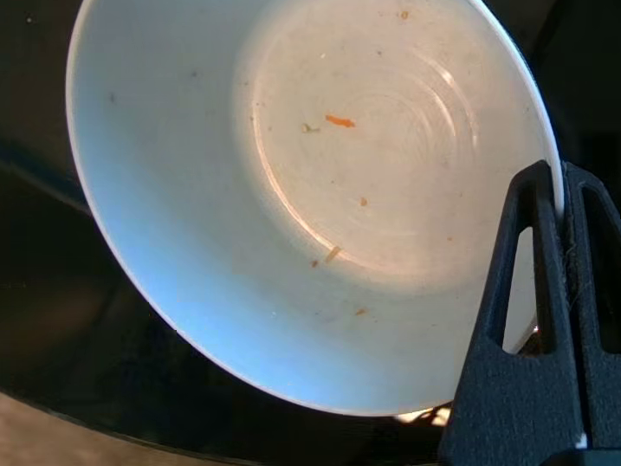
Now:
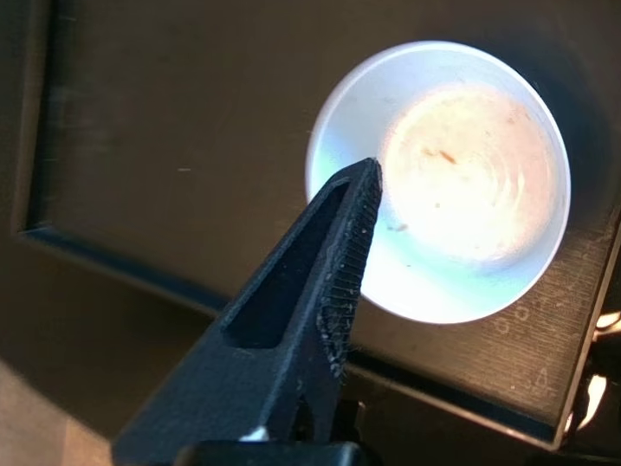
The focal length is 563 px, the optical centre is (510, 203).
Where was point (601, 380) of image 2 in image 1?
hidden
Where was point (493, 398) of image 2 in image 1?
hidden
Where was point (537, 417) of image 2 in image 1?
hidden
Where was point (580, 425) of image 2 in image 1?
hidden
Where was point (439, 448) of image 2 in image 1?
hidden
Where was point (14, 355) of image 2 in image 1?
out of view
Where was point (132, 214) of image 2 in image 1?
out of view
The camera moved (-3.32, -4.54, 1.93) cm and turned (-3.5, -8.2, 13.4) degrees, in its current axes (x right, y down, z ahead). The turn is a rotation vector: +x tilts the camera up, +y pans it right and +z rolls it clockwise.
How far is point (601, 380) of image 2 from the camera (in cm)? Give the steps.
In image 1: hidden, so can't triangulate
Depth by eye ≈ 27.2 cm
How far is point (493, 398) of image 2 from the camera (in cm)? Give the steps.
In image 1: hidden, so can't triangulate
Depth by eye ≈ 28.9 cm
